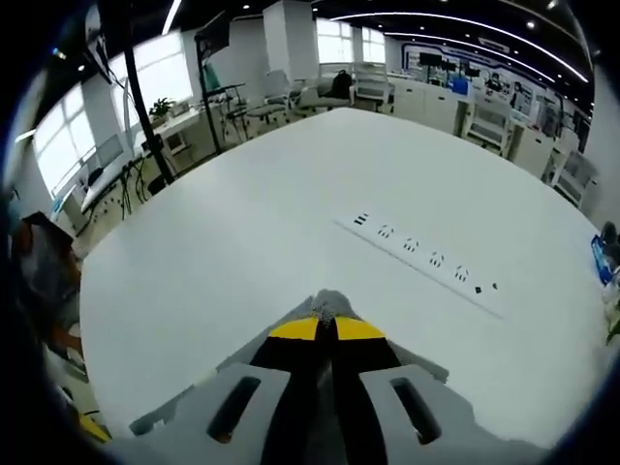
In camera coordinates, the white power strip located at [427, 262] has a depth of 24.3 centimeters.
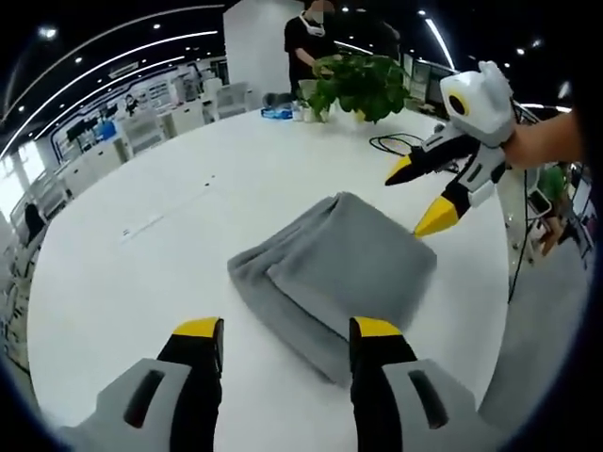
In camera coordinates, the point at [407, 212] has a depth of 31.0 centimeters.
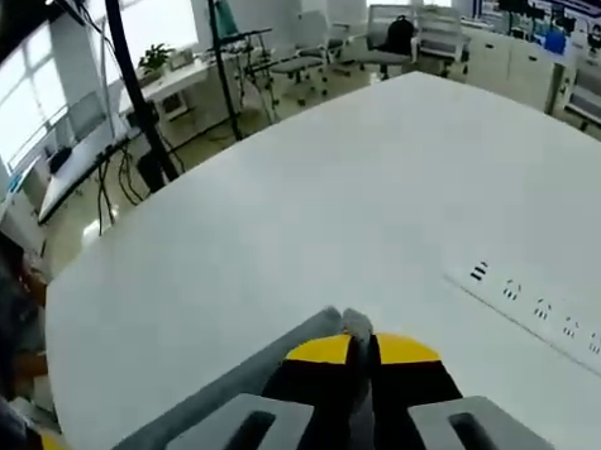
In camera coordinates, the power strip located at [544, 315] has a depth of 17.2 centimeters.
